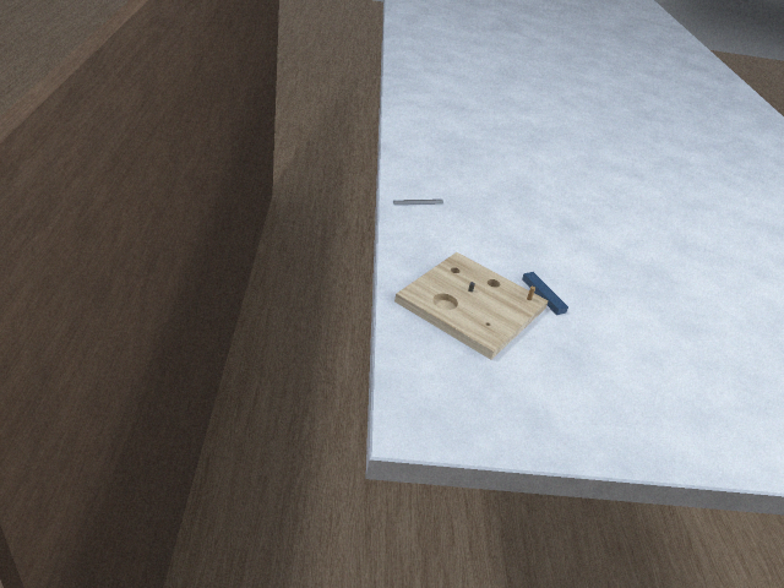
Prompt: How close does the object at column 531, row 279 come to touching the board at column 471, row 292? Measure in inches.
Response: 0.2 in

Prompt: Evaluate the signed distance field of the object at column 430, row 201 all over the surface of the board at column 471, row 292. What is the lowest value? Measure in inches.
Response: 4.8 in

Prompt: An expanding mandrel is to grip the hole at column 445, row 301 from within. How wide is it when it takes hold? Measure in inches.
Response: 1.1 in

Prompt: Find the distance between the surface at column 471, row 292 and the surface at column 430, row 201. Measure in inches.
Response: 8.0 in

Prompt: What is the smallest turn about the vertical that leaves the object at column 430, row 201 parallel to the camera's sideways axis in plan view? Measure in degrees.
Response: 16°

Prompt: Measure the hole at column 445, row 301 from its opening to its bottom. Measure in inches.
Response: 0.4 in

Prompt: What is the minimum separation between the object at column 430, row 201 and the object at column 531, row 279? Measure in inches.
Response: 6.8 in

